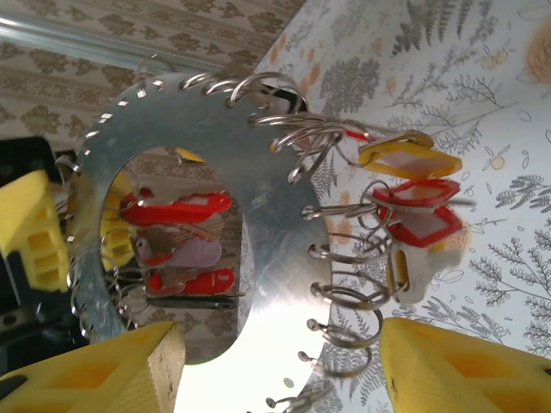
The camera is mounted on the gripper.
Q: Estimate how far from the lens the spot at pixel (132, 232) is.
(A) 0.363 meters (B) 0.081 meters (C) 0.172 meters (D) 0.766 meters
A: (C) 0.172 meters
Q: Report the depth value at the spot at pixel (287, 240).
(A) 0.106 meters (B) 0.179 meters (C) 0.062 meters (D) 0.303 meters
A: (A) 0.106 meters
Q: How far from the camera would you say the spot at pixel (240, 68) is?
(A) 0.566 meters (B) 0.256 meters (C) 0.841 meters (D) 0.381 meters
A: (C) 0.841 meters
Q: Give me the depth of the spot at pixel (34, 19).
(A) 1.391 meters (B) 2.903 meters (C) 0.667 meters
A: (C) 0.667 meters
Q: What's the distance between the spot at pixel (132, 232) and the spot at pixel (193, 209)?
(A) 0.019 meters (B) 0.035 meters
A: (B) 0.035 meters
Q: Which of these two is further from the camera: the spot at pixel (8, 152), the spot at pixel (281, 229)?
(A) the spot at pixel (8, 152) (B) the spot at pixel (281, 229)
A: (A) the spot at pixel (8, 152)
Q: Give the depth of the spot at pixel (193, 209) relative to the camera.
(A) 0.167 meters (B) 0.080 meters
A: (A) 0.167 meters
